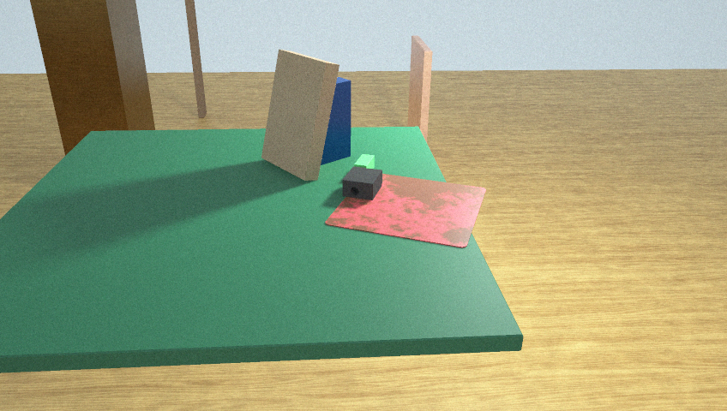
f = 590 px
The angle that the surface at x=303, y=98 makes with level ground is 75°.
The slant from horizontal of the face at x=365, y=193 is 90°.
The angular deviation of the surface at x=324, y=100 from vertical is 0°.
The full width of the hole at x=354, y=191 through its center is 1.8 centimetres.
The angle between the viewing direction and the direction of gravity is 64°.
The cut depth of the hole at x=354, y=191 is 2.0 centimetres.
